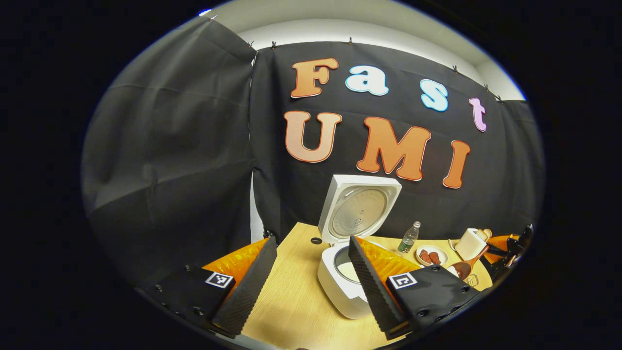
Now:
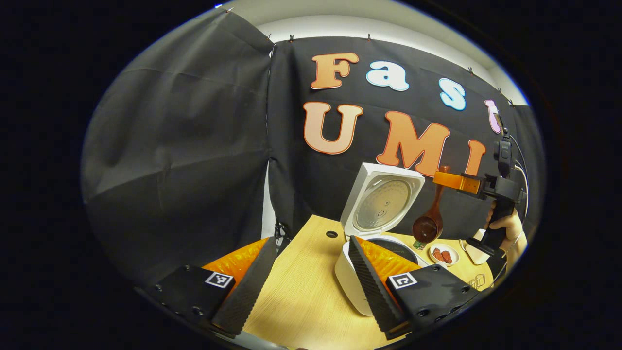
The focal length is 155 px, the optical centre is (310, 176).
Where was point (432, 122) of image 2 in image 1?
[412, 126]
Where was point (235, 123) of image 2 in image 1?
[217, 135]
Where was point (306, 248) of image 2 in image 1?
[291, 254]
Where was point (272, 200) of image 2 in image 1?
[258, 208]
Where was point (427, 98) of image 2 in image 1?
[407, 101]
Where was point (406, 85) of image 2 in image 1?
[386, 89]
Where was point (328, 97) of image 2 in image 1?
[307, 105]
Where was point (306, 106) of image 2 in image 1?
[286, 115]
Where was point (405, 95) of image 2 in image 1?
[384, 99]
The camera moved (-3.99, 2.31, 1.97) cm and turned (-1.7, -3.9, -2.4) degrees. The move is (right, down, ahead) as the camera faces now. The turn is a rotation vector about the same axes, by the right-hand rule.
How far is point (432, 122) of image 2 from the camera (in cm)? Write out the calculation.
In image 1: (412, 126)
Lens distortion: too large to triangulate
Depth ≈ 55.2 cm
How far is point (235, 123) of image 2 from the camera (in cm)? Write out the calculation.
In image 1: (217, 135)
Lens distortion: too large to triangulate
Depth ≈ 63.7 cm
